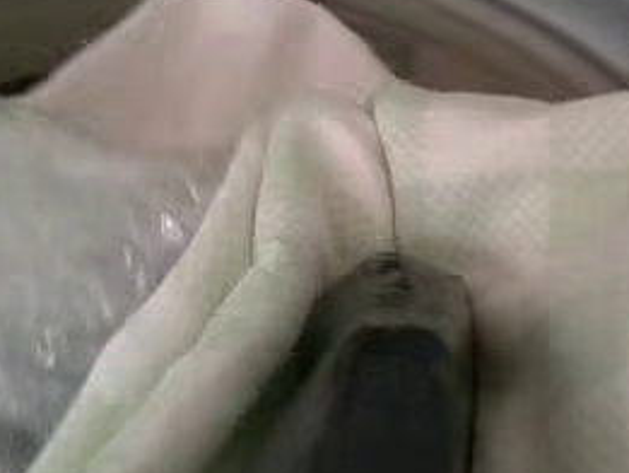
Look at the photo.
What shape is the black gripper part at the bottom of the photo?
Blocky, with a narrower top
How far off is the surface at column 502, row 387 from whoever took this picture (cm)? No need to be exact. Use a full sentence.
Looking through the camera, the surface at column 502, row 387 is about 8 cm away.
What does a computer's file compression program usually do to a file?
Makes it take up less space
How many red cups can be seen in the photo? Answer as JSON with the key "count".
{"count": 0}
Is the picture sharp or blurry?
Blurry, with little fine detail
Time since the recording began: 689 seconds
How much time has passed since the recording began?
689 seconds have passed since the recording began.
